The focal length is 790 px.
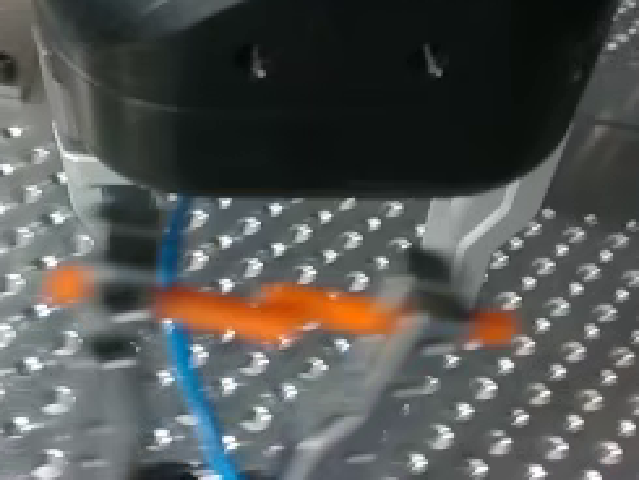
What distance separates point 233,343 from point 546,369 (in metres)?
0.114

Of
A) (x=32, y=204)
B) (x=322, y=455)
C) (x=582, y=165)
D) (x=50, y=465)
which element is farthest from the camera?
(x=582, y=165)

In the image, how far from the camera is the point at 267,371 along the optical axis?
255mm

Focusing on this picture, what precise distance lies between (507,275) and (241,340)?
115 mm

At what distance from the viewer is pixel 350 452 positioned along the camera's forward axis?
9.64 inches

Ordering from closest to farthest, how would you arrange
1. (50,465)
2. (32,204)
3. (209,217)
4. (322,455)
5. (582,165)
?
(50,465)
(322,455)
(32,204)
(209,217)
(582,165)

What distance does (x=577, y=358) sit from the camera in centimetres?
30.3

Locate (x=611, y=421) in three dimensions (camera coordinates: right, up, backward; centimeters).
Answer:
(10.0, -6.2, -28.4)

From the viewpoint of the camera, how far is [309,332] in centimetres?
26.9

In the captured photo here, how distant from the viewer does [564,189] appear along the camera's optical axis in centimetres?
36.2

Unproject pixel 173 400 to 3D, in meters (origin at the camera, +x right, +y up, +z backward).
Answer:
(-0.044, -0.049, -0.238)

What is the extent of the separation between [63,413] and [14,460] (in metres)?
0.019

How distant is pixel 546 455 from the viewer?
26.6 cm

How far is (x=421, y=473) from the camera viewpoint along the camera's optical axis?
24.8 cm

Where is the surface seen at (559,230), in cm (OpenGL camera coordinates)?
(9.9, 0.4, -34.3)

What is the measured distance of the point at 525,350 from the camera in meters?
0.298

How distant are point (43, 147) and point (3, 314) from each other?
77mm

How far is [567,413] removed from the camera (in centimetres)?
28.0

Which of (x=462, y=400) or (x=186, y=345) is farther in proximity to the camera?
(x=462, y=400)

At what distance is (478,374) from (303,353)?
6.3 cm

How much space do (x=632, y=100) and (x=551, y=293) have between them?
0.160 m

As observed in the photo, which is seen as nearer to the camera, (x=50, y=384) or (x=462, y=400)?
(x=50, y=384)

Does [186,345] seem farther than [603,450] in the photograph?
No
